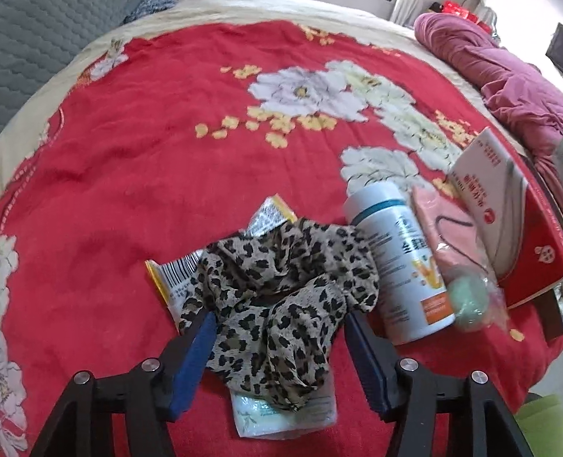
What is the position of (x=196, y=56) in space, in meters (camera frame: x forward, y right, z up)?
(0.348, -0.145, 0.301)

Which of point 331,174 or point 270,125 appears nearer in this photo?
point 331,174

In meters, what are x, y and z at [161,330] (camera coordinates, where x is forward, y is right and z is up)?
(0.128, -0.071, -0.058)

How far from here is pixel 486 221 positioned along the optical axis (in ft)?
0.665

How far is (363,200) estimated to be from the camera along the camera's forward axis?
16.7 centimetres

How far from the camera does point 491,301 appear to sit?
135mm

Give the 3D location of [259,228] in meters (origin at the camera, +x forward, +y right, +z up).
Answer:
(0.147, -0.013, 0.000)

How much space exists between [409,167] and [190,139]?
22.2 cm

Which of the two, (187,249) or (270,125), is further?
(270,125)

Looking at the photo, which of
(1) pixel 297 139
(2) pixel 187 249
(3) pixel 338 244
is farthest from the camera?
(1) pixel 297 139

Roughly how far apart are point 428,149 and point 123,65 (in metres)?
0.519

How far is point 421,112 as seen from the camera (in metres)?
0.345

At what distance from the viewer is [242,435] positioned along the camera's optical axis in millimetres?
93

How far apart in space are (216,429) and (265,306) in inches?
3.07

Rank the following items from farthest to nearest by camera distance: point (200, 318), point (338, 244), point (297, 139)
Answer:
point (297, 139) > point (338, 244) > point (200, 318)

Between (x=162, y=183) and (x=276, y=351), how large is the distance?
15.4cm

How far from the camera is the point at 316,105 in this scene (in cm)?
29.4

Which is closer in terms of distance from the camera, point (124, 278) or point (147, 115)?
point (124, 278)

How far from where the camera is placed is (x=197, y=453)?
0.092 metres

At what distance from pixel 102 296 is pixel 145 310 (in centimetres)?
3.5

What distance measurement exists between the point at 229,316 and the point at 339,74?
40.4 centimetres

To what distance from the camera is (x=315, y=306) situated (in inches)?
4.22

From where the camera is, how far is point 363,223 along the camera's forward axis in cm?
16.3
